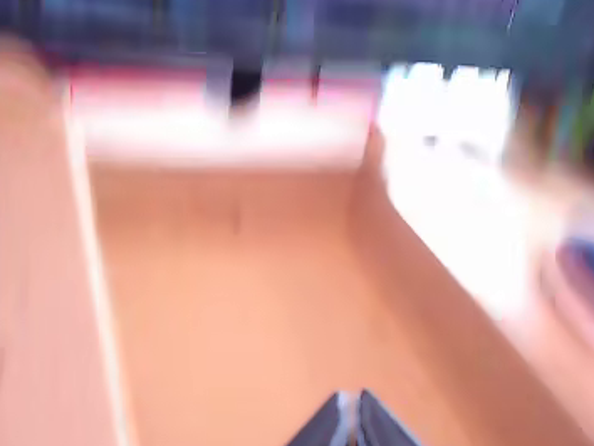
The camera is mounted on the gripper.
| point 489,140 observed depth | 79 cm |
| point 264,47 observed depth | 54 cm |
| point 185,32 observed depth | 52 cm |
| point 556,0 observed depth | 61 cm |
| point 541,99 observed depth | 65 cm |
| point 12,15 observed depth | 49 cm |
